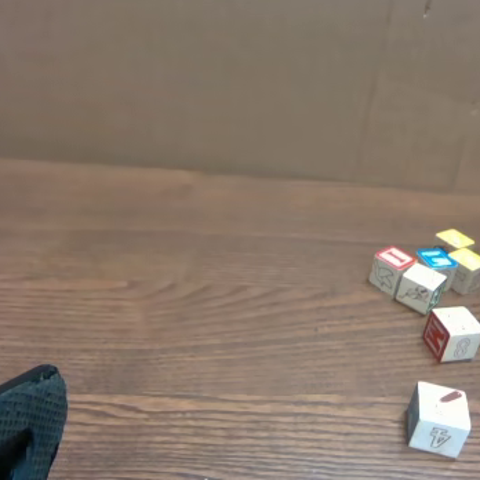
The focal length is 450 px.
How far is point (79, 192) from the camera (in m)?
0.513
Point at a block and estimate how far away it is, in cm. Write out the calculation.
Location: (439, 424)
Edges: (431, 451), (446, 388)
Span in pixels = √((446 − 431)² + (451 − 388)²) = 65 px
True span ≈ 3.9 cm
Distance from the camera = focal length × true span ÷ span in pixels = 450 × 3.9 ÷ 65 = 27.0 cm
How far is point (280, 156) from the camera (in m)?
0.613
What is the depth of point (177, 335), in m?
0.336
